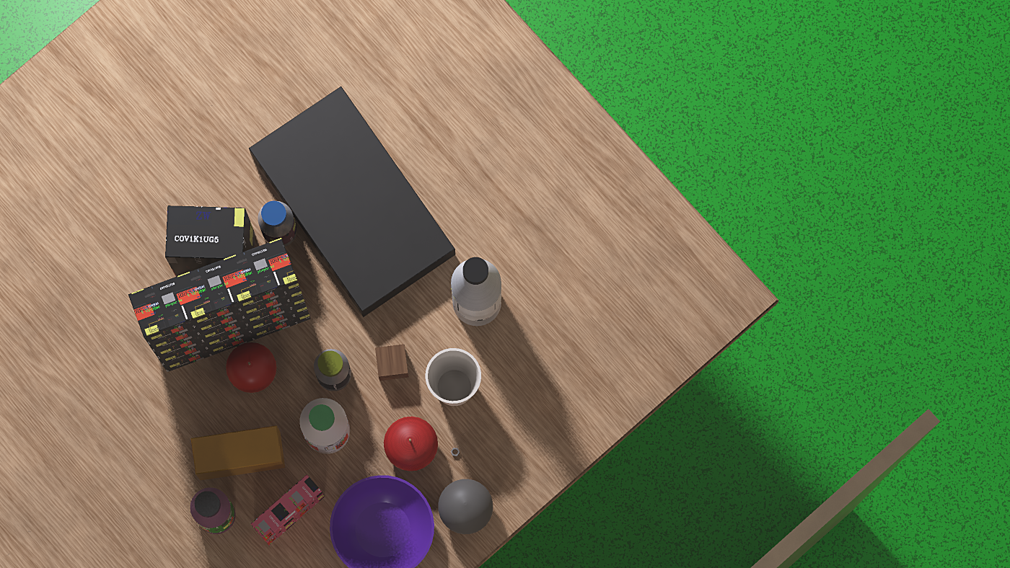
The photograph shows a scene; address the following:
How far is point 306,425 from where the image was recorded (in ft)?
13.35

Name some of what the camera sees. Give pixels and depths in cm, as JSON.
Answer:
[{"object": "cup", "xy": [453, 376], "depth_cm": 418.1}, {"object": "bottle", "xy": [213, 510], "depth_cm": 402.7}]

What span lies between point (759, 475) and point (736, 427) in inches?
3.04

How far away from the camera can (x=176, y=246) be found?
4.04 metres

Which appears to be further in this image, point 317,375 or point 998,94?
point 998,94

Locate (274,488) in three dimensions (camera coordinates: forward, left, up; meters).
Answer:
(4.162, 0.281, -0.249)

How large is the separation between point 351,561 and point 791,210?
1.19 metres

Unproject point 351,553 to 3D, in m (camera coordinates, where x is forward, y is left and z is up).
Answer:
(4.134, 0.185, -0.326)

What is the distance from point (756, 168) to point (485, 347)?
0.98 meters

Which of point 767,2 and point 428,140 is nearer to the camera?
point 428,140

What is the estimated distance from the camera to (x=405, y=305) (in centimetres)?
420.0

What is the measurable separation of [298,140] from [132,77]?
23.2 centimetres

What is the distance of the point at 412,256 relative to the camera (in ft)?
13.67

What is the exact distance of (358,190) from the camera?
164.58 inches

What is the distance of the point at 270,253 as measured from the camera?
12.876ft

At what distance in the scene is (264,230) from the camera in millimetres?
4132

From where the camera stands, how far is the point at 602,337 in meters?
4.19
